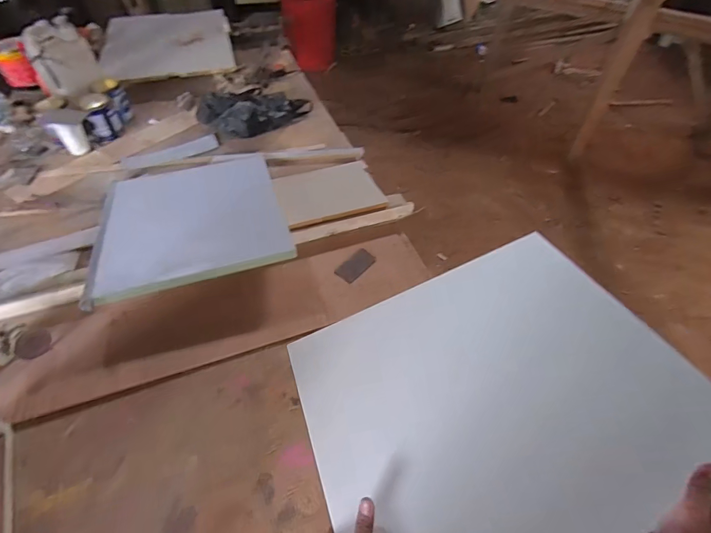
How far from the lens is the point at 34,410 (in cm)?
79.2

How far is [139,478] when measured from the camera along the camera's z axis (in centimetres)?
72.5

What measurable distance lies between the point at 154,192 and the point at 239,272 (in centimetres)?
43.0

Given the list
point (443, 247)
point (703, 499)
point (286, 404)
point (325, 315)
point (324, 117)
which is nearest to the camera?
point (703, 499)

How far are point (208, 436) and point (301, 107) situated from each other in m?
1.228

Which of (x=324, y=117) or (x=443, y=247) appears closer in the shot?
(x=324, y=117)

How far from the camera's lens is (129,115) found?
1484 mm

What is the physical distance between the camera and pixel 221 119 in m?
1.405

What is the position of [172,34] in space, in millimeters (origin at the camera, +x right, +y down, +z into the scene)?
(-867, -1100, 1856)

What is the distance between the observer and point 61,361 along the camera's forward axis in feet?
2.823

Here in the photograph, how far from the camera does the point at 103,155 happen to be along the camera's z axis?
4.546 feet

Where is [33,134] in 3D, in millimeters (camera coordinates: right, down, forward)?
(-1154, -474, 1404)

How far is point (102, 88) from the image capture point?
57.74 inches

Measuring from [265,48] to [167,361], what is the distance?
5.393 feet

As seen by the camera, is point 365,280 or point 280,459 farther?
point 365,280

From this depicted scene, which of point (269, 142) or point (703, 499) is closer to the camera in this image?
point (703, 499)

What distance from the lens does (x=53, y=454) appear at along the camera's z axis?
74.0 centimetres

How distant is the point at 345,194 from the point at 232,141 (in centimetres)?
55.4

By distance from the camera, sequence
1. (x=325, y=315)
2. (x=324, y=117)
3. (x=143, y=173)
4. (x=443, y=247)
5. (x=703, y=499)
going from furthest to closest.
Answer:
(x=443, y=247) → (x=324, y=117) → (x=143, y=173) → (x=325, y=315) → (x=703, y=499)

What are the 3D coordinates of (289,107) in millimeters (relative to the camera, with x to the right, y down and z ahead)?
(-254, -613, 1511)

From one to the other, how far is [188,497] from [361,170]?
3.313ft

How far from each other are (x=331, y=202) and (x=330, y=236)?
0.109 meters

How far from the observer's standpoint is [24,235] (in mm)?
1162
